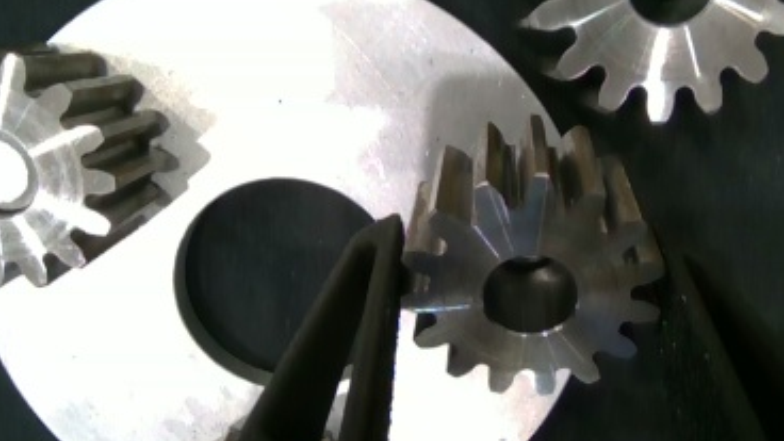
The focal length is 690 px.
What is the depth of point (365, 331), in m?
0.094
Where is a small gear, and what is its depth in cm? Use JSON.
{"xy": [527, 284], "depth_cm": 11.3}
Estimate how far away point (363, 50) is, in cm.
13.6
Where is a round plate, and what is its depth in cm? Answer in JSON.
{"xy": [122, 416], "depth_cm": 16.6}
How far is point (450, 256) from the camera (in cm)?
10.8
